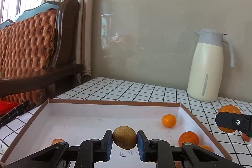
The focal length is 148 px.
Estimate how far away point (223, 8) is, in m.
0.457
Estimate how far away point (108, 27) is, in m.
0.663
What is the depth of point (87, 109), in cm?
33.7
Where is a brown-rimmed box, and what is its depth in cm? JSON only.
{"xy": [113, 103], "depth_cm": 34.0}
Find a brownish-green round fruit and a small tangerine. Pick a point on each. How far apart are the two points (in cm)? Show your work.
Brownish-green round fruit: pixel (124, 136), depth ≈ 13.7 cm
Small tangerine: pixel (169, 120), depth ≈ 31.9 cm
Difference across the image ≈ 10.0 cm
Depth difference = 31.9 - 13.7 = 18.2 cm
Straight-line distance = sqrt(difference across the image^2 + depth difference^2) = sqrt(10.0^2 + 18.2^2) = 20.8 cm
